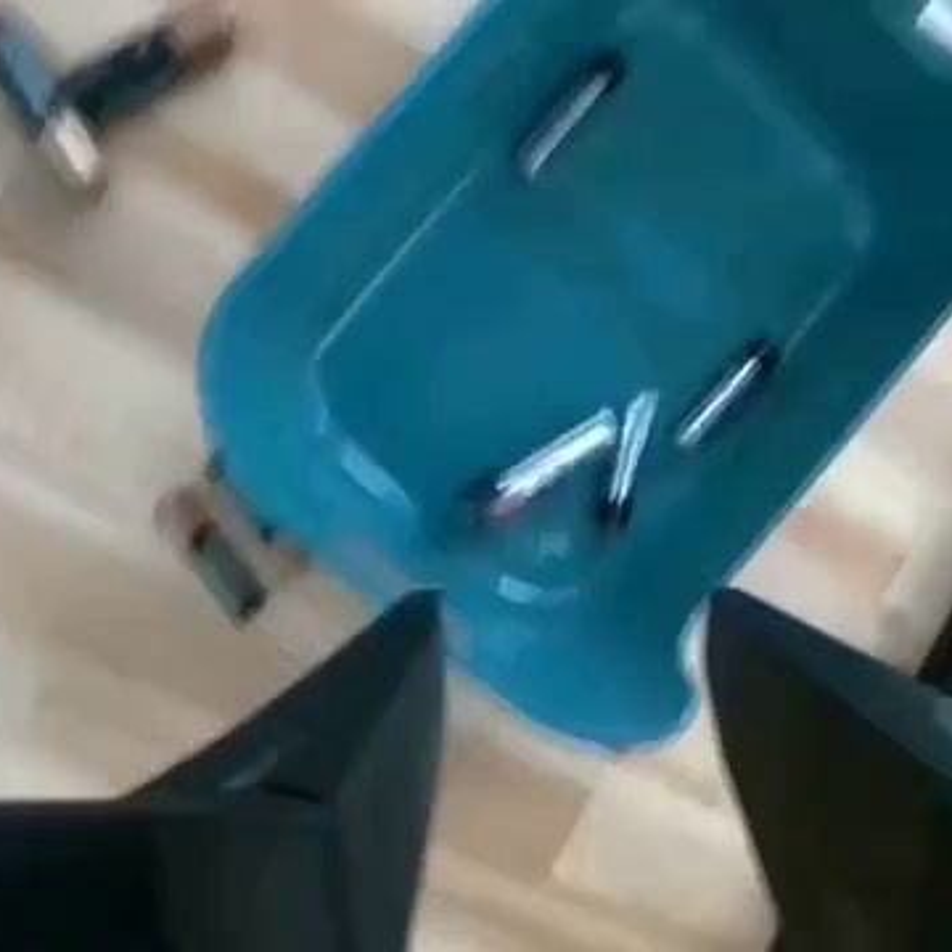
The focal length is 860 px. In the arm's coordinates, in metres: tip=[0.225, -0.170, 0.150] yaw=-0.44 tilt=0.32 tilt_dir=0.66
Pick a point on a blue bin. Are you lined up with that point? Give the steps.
Blue bin: pixel (834, 154)
Spot straight below the gripper: (457, 501)
Offset right in the image ≈ 0.125 m
Offset up in the image ≈ 0.113 m
Image right, in the arm's axes = (cos(yaw), sin(yaw)) = (cos(-0.44), sin(-0.44)) = (0.905, -0.426)
Image up, in the arm's axes = (-sin(yaw), cos(yaw)) = (0.426, 0.905)
Move = offset right * image right + offset up * image up = 0.125 * (0.905, -0.426) + 0.113 * (0.426, 0.905) = (0.161, 0.049) m
Target = tip + move = (0.225, -0.170) + (0.161, 0.049) = (0.386, -0.121) m
Length of the move = sqrt(0.161^2 + 0.049^2) = 0.168 m
Lined up (within 0.02 m)? 0.168 >= 0.02, so no
